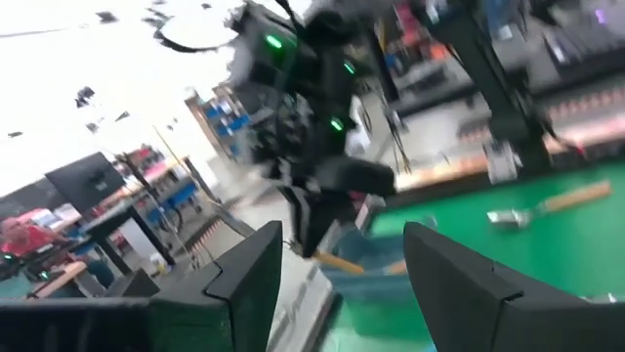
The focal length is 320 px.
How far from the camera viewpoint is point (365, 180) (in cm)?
25.5

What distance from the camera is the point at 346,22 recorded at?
0.30 metres

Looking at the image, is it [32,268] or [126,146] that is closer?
[32,268]

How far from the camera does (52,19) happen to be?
7.973ft

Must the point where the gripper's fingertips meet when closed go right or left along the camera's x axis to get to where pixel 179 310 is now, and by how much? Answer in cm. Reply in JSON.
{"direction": "left", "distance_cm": 2.8}

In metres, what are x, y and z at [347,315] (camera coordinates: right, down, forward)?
(0.056, 0.238, 0.550)

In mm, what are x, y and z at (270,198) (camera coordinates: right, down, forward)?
(-589, 253, 4214)

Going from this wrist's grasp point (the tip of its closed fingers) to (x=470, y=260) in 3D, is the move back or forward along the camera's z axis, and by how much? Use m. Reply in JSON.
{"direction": "back", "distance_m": 0.035}

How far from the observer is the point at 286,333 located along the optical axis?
0.51m

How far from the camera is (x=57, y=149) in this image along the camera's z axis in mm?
4012

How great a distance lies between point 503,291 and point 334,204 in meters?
0.26

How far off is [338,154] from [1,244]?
328.8cm

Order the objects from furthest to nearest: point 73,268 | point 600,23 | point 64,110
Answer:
point 64,110, point 73,268, point 600,23

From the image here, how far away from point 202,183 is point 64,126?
186.9cm

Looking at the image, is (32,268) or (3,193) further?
(3,193)

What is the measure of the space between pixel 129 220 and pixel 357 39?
3.46 meters

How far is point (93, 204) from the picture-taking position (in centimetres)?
270.4

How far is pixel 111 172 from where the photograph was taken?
3030 mm

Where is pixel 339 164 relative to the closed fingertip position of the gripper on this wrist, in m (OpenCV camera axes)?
(0.009, -0.030, 0.140)

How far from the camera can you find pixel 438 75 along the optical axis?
1.14 m

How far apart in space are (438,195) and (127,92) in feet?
16.71

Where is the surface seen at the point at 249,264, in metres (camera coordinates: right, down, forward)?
(-0.015, 0.019, 0.072)

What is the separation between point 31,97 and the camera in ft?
12.39

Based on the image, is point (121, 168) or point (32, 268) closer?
point (32, 268)

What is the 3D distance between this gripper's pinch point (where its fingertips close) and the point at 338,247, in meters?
0.54

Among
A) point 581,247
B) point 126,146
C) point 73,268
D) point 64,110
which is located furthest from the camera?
point 126,146

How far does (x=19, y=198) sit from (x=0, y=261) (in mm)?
1890
